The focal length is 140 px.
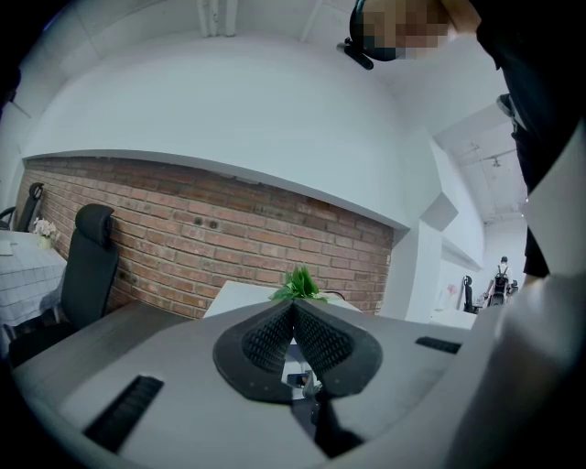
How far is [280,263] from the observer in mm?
604

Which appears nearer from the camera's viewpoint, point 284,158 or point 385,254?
point 284,158

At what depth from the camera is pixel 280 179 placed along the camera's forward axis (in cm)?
50.6

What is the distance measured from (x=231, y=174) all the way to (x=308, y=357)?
2.010 feet

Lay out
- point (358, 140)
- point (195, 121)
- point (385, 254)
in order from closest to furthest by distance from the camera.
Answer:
point (195, 121)
point (358, 140)
point (385, 254)

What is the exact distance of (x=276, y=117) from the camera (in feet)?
1.669

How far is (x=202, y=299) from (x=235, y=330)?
1.992 feet

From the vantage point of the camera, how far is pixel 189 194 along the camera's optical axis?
514 millimetres

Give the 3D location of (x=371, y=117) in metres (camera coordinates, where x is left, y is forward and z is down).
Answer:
(-0.531, 0.696, -0.781)

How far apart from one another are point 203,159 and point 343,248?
748 millimetres

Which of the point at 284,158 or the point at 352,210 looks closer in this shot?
the point at 284,158

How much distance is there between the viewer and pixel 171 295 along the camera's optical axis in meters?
0.458

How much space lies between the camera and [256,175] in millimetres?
503

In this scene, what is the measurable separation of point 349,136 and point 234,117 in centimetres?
56.5

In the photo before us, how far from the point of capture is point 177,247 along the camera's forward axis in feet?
1.600

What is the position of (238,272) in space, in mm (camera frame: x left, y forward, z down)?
(229, 551, 168)

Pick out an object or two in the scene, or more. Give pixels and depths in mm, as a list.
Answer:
- brick wall [165,238]: 475 mm

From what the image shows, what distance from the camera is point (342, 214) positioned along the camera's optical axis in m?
0.712
